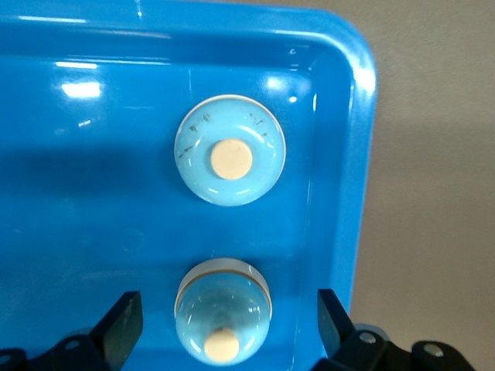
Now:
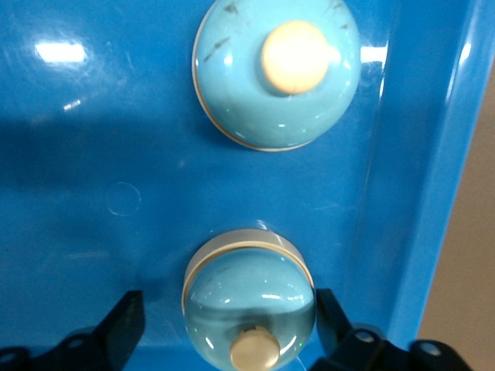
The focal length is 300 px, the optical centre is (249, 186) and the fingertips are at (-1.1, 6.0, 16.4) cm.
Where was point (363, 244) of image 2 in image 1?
[308, 268]
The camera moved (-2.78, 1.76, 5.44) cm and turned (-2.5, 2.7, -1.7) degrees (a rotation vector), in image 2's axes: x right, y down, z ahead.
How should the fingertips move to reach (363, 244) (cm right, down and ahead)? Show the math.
Match in image 1: (308, 268)
Lens distortion: small
Corrected for the turn = (308, 268) rotated by (2.5, -2.7, 1.7) degrees = (291, 255)
Shift in x = 291 - 363 = -72 px
Pixels from centre = 291 - 249 = 42 px
Depth = (focal length · move right - pixels from centre · move ahead) / shift = (300 · (-2.78) - 42 · 5.44) / (-72) = (-834 - 228.48) / (-72) = -1062.48 / (-72) = 14.8 cm
Right of the camera = (x - centre x) · depth / focal length = (363 - 249) · 14.8 / 300 = 5.6 cm
Down from the camera = (y - centre y) · depth / focal length = (244 - 186) · 14.8 / 300 = 2.9 cm
Offset = (right, down, depth) - fingertips = (5.6, 2.9, 14.8) - (-1.1, 6.0, 16.4) = (6.7, -3.1, -1.6) cm
Between the fingers? no
